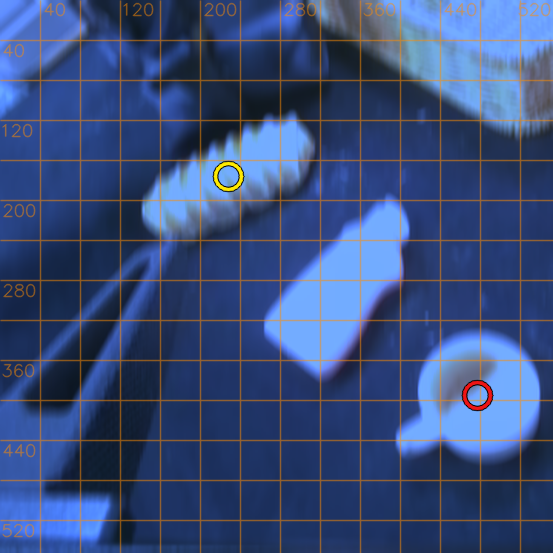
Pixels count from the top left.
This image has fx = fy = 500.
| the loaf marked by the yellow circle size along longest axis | 0.144 m. |
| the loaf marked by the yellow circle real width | 0.055 m. |
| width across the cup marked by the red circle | 0.057 m. |
